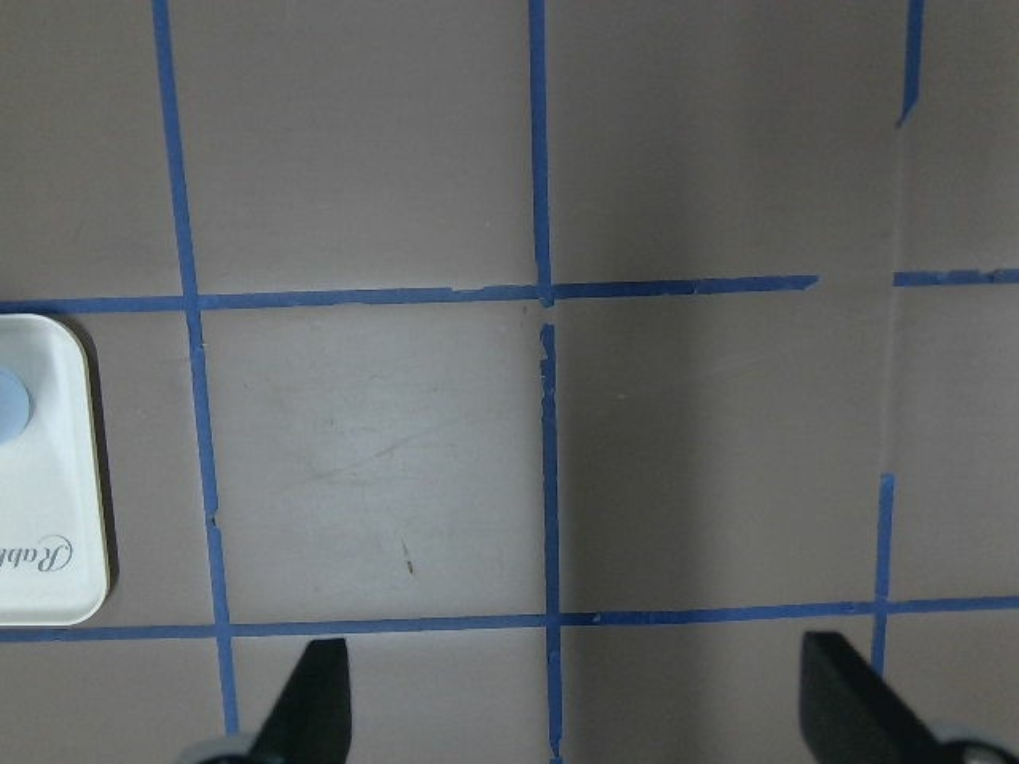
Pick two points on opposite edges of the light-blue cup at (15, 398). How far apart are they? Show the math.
True size ~ 4.2 cm
Edge pixels: (15, 374), (15, 436)
Apparent size = 436 - 374 = 62 px
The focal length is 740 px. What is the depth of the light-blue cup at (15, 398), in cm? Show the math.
Depth = focal length * true size / apparent size = 740 * 4.2 / 62 = 50.1 cm
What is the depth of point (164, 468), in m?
0.521
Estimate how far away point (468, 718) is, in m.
0.554
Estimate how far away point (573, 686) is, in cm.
55.1
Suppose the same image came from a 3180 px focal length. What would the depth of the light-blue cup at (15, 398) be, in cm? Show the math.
Depth = focal length * true size / apparent size = 3180 * 4.2 / 62 = 215.4 cm
